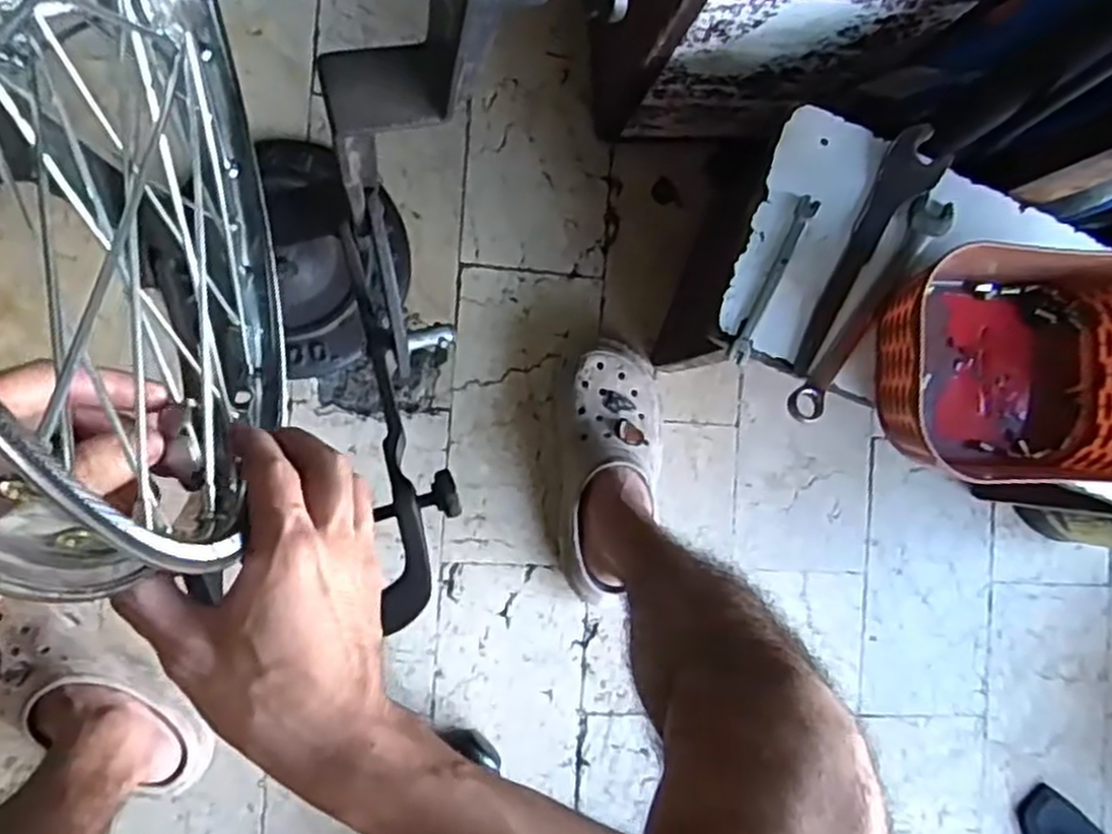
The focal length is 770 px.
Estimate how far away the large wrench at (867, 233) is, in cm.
57.1
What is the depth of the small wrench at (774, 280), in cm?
56.4
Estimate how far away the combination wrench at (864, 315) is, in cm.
57.9
